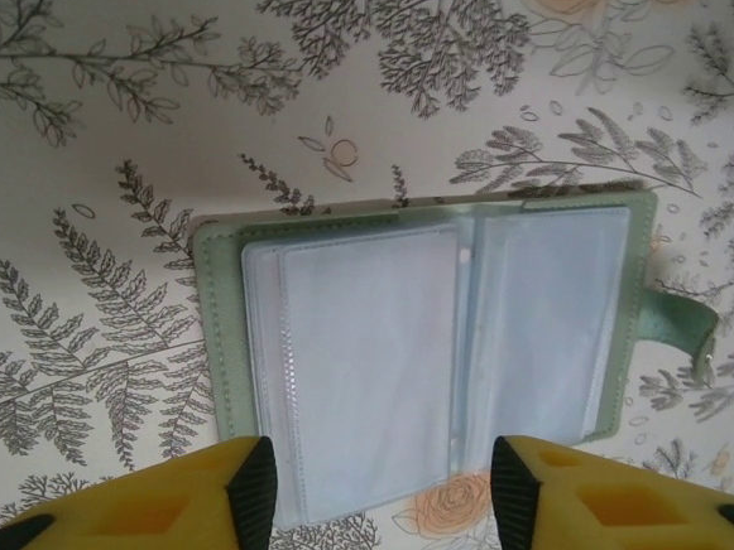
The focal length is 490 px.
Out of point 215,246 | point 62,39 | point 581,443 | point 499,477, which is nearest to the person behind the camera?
point 499,477

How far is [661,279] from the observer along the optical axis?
19.6cm

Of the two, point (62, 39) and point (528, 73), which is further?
point (528, 73)

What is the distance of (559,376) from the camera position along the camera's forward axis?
0.18 meters

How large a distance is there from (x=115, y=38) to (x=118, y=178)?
0.03m

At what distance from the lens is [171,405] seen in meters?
0.14

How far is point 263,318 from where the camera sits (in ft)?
0.47

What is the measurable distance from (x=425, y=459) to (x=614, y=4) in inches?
6.47

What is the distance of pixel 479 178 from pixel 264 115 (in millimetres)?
69

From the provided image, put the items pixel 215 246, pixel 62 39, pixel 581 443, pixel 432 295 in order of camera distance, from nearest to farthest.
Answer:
pixel 62 39 < pixel 215 246 < pixel 432 295 < pixel 581 443

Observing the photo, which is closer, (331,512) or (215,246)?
(215,246)

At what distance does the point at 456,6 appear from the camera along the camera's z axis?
137 mm

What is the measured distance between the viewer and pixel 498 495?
8.8cm

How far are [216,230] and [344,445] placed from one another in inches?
3.37

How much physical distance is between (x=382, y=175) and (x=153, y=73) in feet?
0.21

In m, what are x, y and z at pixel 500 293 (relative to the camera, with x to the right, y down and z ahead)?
(0.044, 0.006, 0.163)

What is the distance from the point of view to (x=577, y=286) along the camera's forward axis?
173 millimetres

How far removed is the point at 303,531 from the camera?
0.17 metres

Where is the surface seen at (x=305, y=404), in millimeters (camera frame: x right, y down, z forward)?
(-20, 42, 158)

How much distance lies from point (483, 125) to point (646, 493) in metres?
0.11

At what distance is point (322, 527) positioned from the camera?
177 mm

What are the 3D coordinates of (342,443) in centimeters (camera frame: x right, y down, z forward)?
(-0.8, 5.8, 16.8)

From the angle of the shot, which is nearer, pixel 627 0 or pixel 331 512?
pixel 627 0
